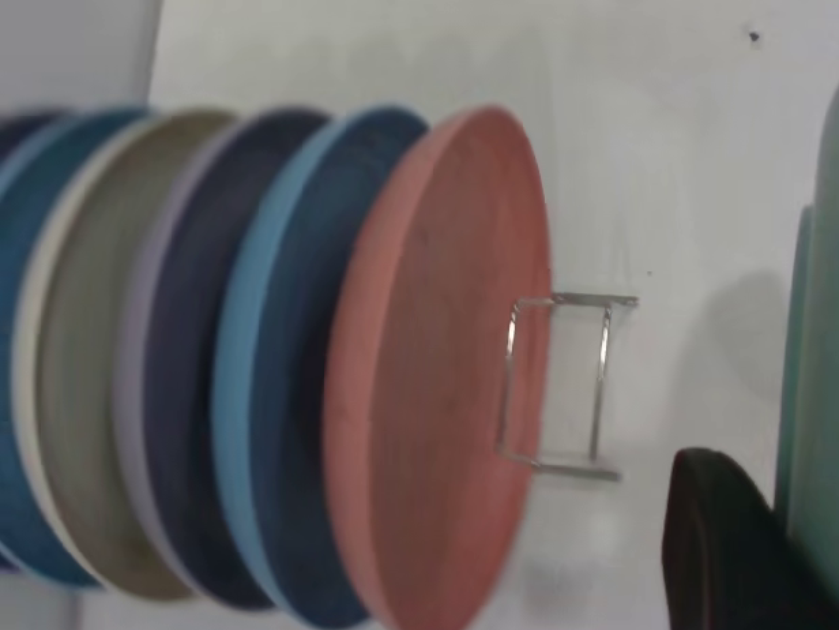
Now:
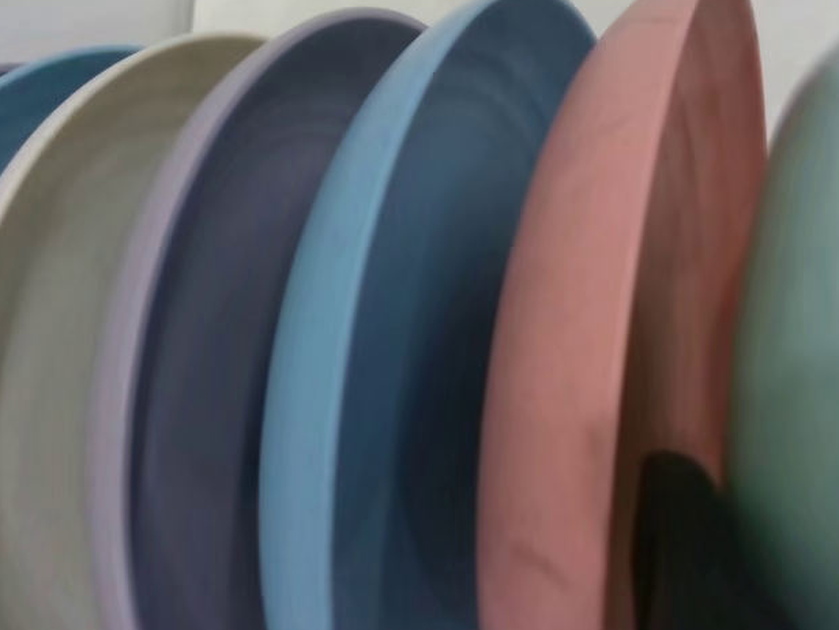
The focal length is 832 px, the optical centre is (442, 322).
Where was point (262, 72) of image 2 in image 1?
[220, 154]
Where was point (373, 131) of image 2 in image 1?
[281, 200]
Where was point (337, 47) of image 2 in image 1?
[265, 131]
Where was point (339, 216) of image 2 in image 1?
[261, 244]
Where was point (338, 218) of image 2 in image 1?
[260, 245]
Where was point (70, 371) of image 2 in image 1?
[89, 320]
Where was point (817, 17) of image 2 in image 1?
[602, 105]
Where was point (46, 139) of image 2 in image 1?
[89, 183]
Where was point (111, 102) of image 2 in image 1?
[124, 158]
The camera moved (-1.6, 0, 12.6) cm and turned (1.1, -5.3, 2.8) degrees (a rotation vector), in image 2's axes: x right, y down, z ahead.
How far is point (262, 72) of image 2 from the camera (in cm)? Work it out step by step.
In image 1: (220, 154)
Lens distortion: small
Without the rotation = (220, 154) rotated by (-1.1, 5.3, -2.8) degrees = (294, 183)
Parallax in y = 183 - 72 = 111 px
Pixels from centre = 183 - 322 = -139 px
Depth = (focal length * move down - pixels from centre * move ahead) / parallax = (832 * 0 - (-139) * 12.6) / 111 = (0 - (-1751.4)) / 111 = 1751.4 / 111 = 15.8 cm
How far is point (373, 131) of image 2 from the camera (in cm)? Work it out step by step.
In image 1: (281, 200)
Lens distortion: small
Without the rotation = (281, 200) rotated by (-1.1, 5.3, -2.8) degrees = (355, 224)
Parallax in y = 224 - 131 = 93 px
Pixels from centre = 224 - 322 = -98 px
Depth = (focal length * move down - pixels from centre * move ahead) / parallax = (832 * 0 - (-98) * 12.6) / 93 = (0 - (-1234.8)) / 93 = 1234.8 / 93 = 13.3 cm
